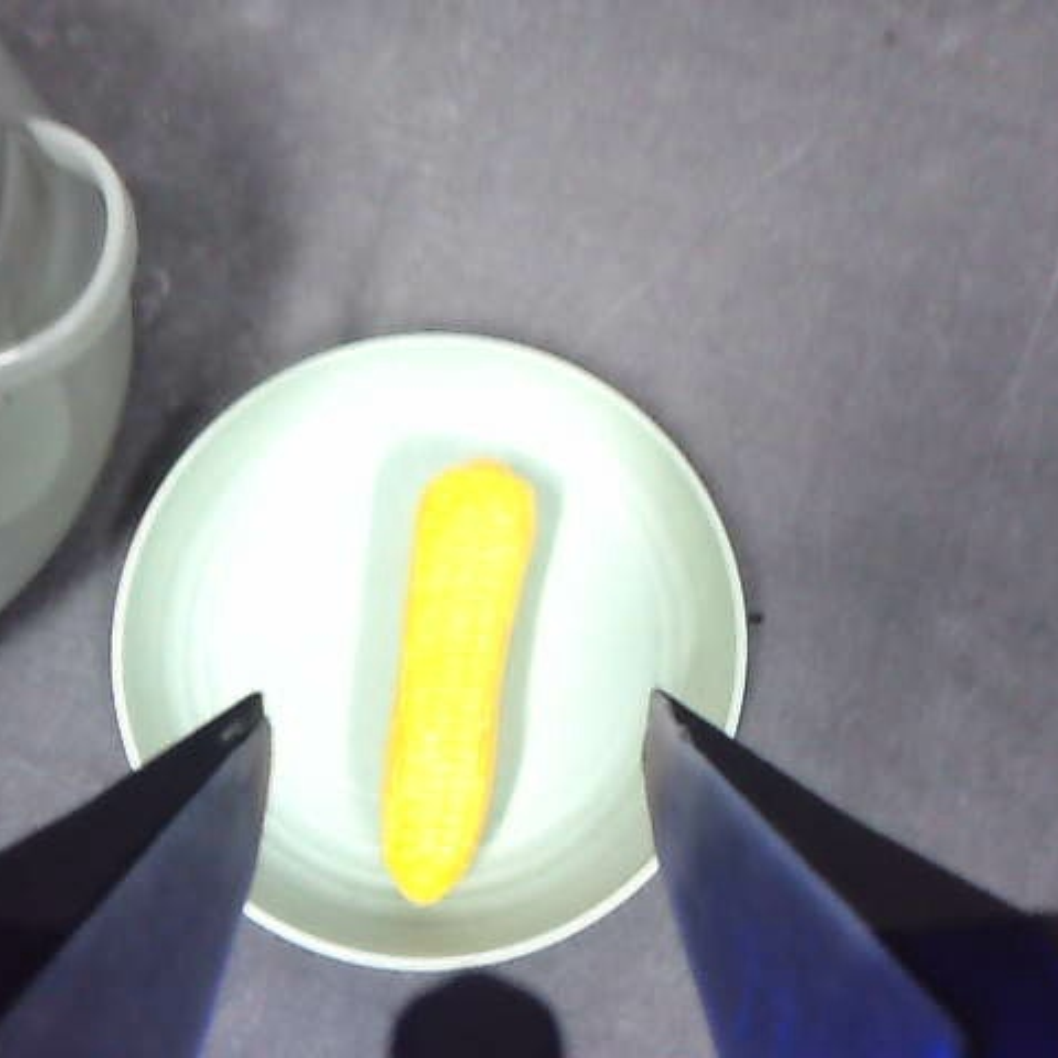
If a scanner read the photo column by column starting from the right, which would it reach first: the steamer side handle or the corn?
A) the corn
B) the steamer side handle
A
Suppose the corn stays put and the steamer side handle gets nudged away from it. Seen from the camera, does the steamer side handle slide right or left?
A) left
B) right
A
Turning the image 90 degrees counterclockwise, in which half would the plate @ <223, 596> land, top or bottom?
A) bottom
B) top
A
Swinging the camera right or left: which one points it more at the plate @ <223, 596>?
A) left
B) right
A
